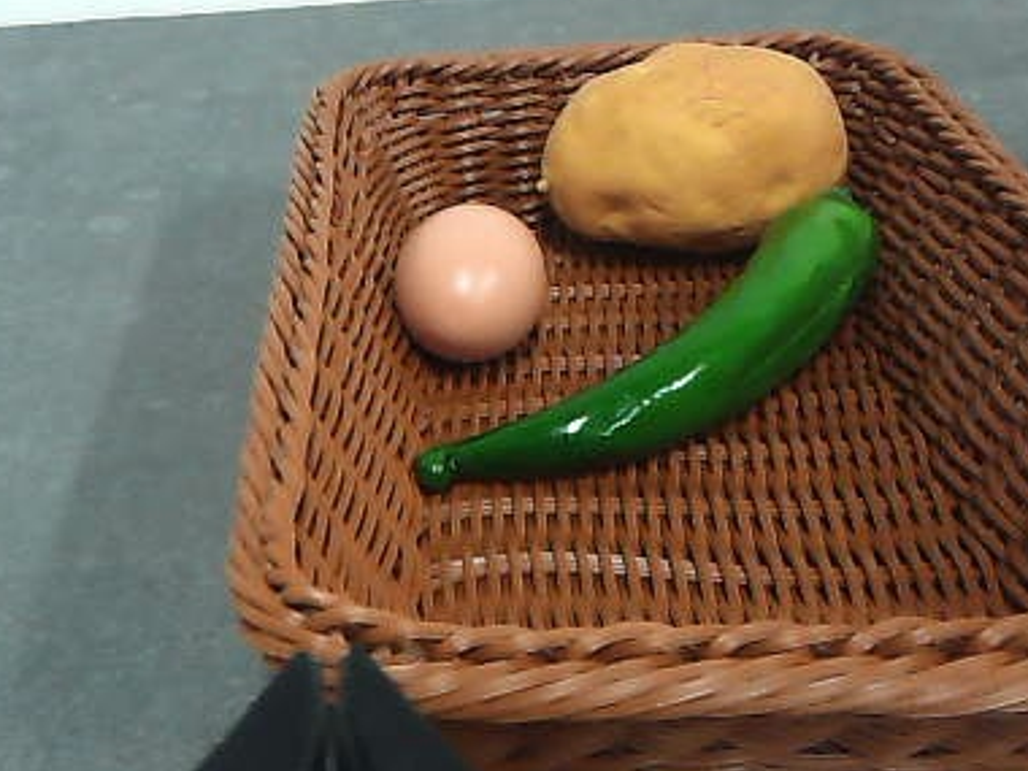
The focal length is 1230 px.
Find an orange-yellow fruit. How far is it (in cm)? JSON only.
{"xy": [696, 144], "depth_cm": 36.3}
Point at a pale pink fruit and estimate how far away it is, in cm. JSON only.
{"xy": [474, 279], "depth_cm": 33.7}
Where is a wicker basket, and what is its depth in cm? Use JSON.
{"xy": [339, 388], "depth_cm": 28.6}
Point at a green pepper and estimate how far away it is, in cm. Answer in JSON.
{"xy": [680, 377], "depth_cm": 31.0}
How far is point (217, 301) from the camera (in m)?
0.426
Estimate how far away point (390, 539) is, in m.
0.284
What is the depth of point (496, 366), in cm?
35.8
